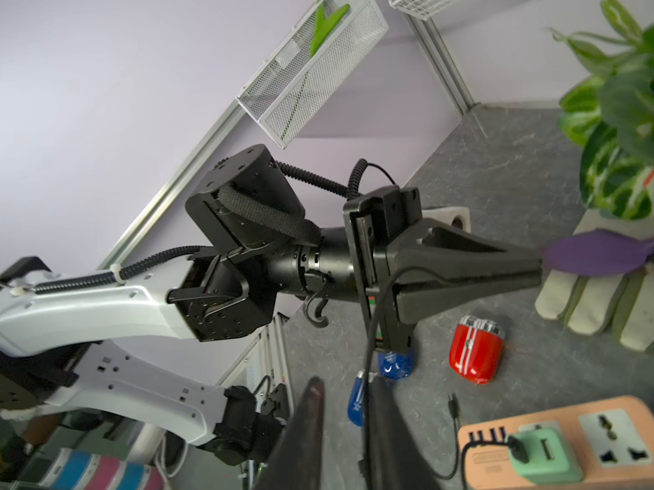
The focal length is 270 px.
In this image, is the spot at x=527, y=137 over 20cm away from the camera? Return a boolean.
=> True
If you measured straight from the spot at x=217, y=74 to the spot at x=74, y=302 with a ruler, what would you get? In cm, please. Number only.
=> 46.2
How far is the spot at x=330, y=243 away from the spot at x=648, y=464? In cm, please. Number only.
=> 28.1
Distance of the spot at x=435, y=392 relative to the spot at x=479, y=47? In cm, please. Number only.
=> 61.8
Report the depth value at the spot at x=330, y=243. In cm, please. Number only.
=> 19.2
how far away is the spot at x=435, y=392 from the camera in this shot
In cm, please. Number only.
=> 35.9
